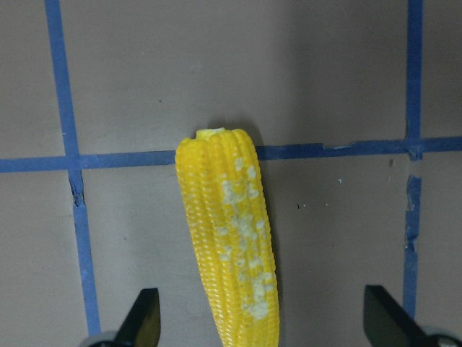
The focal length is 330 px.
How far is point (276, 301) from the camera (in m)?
0.22
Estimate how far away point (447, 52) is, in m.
0.22
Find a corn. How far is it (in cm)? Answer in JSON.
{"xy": [219, 175], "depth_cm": 19.0}
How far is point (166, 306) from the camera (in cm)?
25.3
